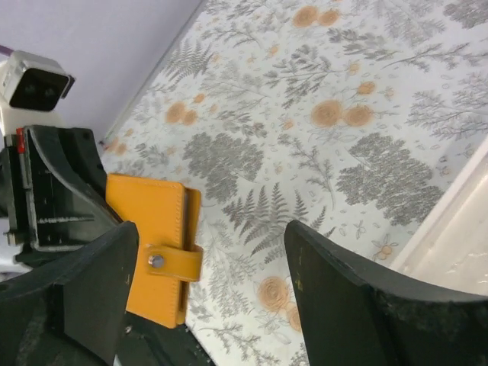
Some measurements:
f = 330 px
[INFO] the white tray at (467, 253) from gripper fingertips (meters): 0.278
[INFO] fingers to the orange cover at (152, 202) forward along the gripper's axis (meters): 0.058
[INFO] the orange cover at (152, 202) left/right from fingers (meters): left: 0.042
